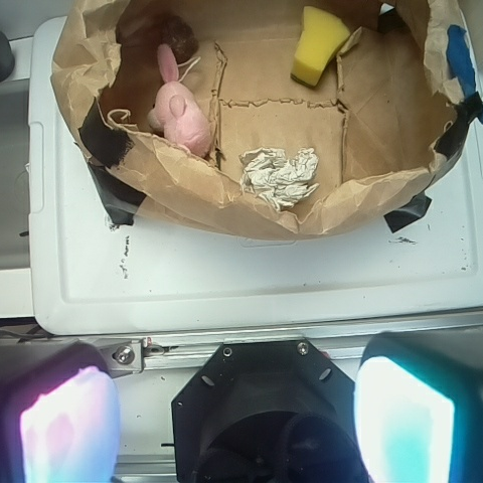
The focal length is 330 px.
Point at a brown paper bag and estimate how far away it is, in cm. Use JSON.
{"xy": [377, 113], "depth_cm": 28.2}
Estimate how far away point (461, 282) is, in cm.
27.4
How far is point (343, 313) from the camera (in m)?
0.28
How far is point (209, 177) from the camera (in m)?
0.16
